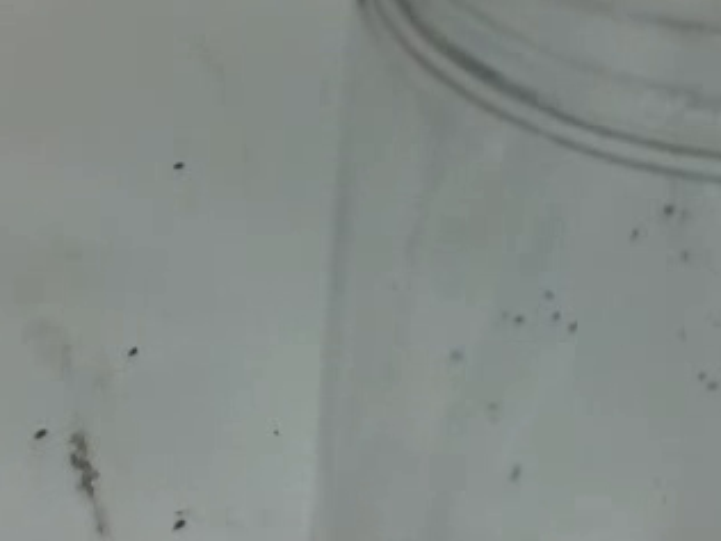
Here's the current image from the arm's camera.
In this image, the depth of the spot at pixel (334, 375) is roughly 14 inches.
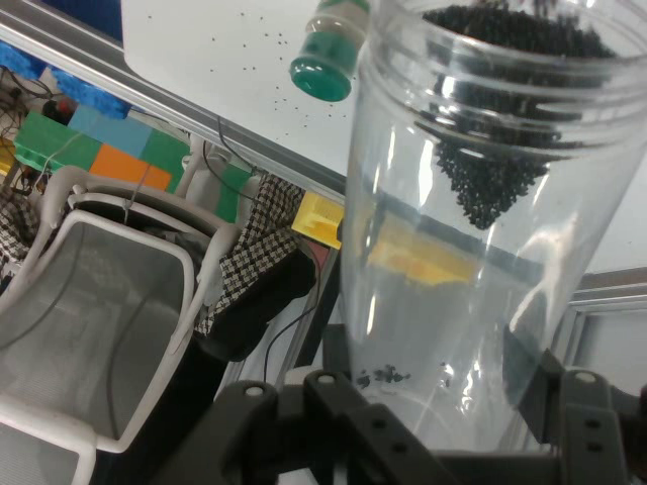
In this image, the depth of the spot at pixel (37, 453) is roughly 47 inches.
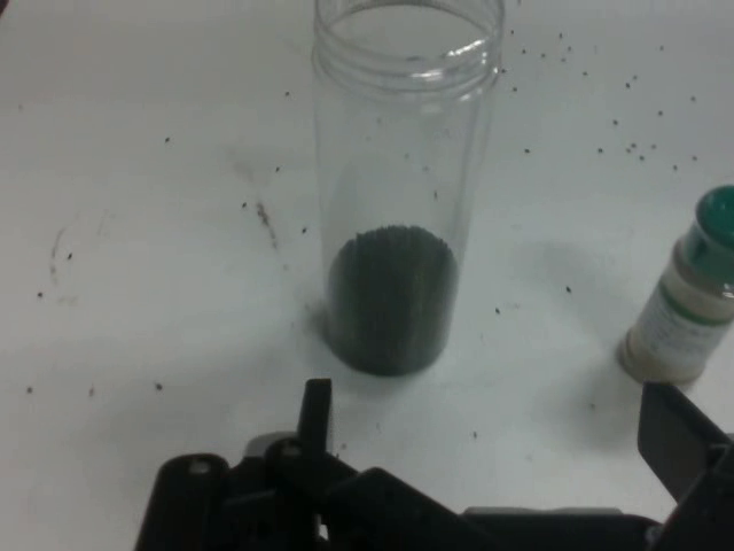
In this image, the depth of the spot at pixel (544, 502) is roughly 12 inches.
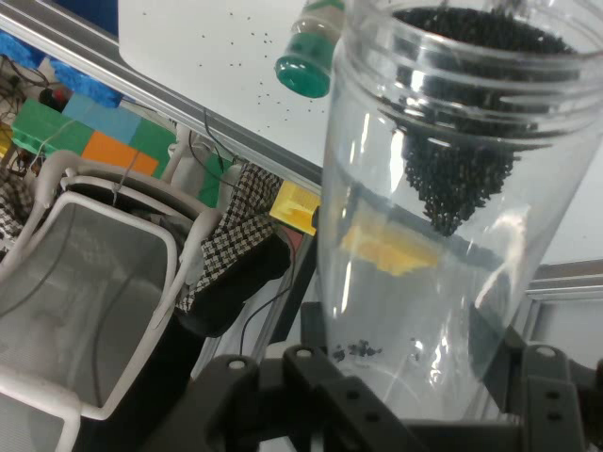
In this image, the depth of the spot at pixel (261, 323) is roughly 94 inches.
